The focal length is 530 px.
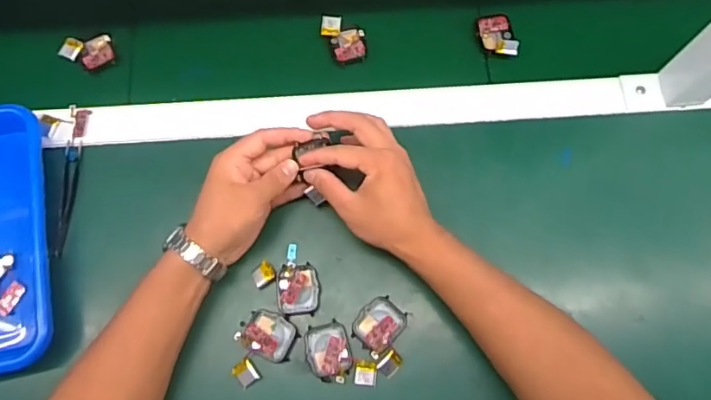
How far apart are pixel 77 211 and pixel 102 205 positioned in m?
0.023

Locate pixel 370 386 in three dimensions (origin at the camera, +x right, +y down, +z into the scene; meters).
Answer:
(0.013, 0.163, 0.464)

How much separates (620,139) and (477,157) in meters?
0.145

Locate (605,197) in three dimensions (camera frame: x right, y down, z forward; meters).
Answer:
(0.248, -0.002, 0.527)

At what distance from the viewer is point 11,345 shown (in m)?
0.467

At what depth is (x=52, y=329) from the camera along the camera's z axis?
45.9 centimetres

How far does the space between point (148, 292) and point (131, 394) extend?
81mm

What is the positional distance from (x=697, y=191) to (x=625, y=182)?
0.069m

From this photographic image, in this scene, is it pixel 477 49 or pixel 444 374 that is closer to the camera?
pixel 444 374

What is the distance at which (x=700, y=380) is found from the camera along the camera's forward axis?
459 millimetres

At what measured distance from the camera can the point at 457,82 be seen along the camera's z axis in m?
0.548

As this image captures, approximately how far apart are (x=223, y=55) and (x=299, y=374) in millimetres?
339

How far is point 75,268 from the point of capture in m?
0.512

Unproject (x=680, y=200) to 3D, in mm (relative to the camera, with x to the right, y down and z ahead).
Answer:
(320, 0, 523)

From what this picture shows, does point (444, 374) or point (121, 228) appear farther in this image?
point (121, 228)

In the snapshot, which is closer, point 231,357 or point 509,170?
point 231,357

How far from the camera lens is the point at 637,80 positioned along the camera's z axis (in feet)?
1.799

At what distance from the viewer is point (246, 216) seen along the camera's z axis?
0.445m

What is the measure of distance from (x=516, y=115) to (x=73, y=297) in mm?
470

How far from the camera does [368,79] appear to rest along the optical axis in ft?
1.828

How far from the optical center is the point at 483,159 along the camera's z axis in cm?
53.6
